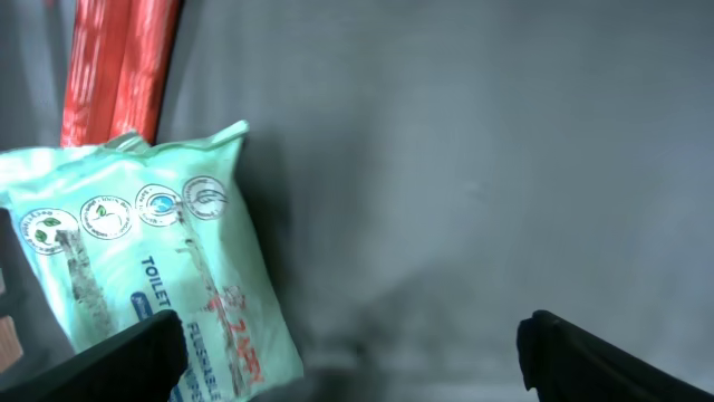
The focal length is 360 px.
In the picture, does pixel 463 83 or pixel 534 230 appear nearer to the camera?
pixel 463 83

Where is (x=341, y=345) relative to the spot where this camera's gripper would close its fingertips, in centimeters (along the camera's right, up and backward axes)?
(-0.7, -3.4, -7.5)

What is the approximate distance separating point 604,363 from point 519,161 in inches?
3.78

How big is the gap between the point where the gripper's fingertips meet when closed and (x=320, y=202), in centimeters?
6.4

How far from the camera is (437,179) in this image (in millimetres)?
149

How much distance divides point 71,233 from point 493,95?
0.494 feet

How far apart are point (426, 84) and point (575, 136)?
0.066 metres

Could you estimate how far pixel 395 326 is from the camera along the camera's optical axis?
0.170 meters

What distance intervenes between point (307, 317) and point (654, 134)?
0.168 m

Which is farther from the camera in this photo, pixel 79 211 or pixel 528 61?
pixel 528 61

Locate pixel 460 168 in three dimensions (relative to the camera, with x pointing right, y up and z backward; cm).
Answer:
(4.2, 1.4, -14.8)

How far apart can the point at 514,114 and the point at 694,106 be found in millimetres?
76

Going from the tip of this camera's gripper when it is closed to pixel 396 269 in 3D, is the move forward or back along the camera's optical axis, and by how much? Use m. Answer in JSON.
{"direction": "forward", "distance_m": 0.066}

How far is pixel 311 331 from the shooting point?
0.167 metres

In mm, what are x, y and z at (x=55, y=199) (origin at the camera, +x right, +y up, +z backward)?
(-90, 1, -106)

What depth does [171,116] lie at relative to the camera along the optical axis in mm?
132

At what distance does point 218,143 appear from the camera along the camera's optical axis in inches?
5.17

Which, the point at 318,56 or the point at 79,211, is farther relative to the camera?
the point at 318,56

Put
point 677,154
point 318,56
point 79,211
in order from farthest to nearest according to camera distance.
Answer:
point 677,154 > point 318,56 > point 79,211

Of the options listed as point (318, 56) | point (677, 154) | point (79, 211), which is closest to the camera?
point (79, 211)

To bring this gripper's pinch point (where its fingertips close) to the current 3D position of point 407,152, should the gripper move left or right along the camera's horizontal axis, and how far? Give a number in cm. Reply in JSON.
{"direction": "right", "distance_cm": 2.1}

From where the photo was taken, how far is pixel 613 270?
0.552 ft

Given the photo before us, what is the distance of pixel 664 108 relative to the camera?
146mm

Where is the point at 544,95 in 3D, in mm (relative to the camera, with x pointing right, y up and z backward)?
(73, 42, -141)

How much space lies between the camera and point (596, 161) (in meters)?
0.151

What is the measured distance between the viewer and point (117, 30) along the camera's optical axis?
0.115 metres

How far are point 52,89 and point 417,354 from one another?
183 mm
